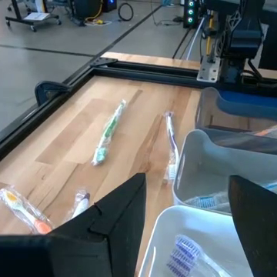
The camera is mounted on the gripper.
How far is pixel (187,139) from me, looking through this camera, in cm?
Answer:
It's roughly 34.6 cm from the lens.
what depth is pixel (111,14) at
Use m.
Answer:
Depth: 4.573 m.
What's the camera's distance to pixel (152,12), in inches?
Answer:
It's roughly 179.3 in from the lens.
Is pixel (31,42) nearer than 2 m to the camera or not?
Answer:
no
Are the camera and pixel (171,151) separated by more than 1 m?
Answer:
no
